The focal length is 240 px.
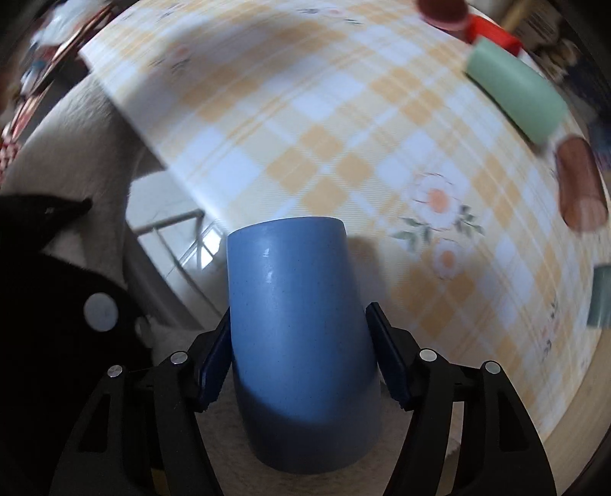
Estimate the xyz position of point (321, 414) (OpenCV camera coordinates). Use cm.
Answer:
(0.6, 5.1, 6.2)

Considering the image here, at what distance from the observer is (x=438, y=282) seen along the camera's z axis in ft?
0.431

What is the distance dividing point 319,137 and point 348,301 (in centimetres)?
10.6

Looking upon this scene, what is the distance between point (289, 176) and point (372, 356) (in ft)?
0.349

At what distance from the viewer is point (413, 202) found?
134mm

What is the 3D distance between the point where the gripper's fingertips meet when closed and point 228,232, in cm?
6.6

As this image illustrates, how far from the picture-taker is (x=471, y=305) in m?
0.130

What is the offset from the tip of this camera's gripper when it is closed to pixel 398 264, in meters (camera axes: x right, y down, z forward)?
(0.056, -0.030, 0.003)

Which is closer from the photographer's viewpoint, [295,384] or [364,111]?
[295,384]

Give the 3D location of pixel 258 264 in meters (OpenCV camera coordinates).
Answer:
(-0.015, 0.004, 0.080)

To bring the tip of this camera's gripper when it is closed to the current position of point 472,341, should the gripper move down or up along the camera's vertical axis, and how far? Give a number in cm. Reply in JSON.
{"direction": "down", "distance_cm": 2.7}

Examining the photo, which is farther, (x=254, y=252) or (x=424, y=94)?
(x=424, y=94)

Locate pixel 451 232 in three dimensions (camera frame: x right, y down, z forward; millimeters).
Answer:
(99, -14, 133)

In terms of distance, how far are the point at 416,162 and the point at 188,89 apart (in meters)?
0.183

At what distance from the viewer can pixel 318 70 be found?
5.53 inches

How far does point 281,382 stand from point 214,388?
0.084ft

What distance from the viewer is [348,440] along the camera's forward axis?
0.198ft

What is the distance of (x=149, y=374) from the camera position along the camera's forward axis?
62 millimetres

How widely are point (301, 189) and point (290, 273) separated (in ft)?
0.239

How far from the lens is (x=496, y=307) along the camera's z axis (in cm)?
12.9

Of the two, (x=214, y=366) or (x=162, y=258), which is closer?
(x=214, y=366)

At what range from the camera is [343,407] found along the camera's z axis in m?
0.064

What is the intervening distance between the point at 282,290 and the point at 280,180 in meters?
0.082

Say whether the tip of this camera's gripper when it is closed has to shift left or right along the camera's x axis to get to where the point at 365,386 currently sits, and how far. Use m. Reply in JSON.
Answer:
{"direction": "right", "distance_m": 0.021}

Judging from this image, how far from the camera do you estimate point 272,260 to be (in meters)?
0.079
